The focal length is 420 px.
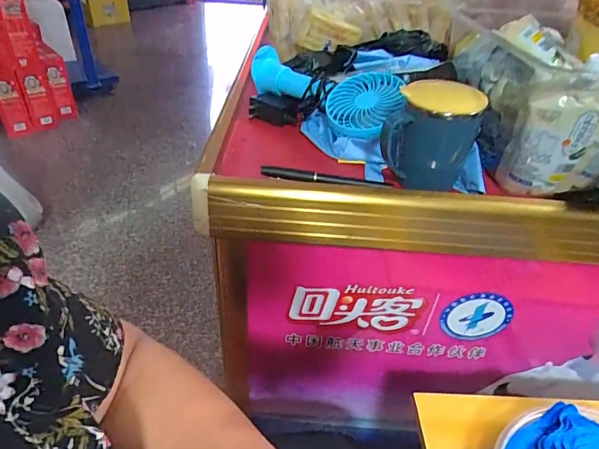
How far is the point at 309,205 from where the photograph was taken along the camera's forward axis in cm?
41.5

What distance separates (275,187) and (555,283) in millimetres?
449

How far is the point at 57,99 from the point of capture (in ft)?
5.595

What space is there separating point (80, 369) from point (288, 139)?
0.402m

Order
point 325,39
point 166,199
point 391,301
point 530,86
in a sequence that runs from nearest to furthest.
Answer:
point 530,86 < point 391,301 < point 325,39 < point 166,199

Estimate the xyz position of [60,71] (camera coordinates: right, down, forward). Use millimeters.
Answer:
(-956, -611, 1663)

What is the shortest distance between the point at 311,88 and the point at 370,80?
0.076 meters

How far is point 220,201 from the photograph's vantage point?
16.19 inches

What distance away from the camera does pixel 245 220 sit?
0.425 meters

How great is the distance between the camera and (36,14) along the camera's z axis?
6.293ft

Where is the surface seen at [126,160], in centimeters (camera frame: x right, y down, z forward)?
(-67.5, -25.0, 161.9)

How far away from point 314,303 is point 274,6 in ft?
1.419

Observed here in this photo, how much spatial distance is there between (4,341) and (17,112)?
1.799 metres

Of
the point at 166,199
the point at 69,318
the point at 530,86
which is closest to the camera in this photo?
the point at 69,318

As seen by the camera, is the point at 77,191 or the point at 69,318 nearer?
the point at 69,318

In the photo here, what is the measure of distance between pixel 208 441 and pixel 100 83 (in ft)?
6.745

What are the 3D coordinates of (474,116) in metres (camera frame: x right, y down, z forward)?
(0.169, -0.105, 0.403)

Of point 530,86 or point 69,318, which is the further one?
point 530,86

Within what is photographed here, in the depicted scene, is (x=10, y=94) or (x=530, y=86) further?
(x=10, y=94)

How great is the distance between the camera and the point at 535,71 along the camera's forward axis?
1.310ft

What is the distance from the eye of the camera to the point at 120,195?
1504mm

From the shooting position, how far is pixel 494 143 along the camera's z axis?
51.5cm

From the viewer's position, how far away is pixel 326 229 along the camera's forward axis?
1.418ft
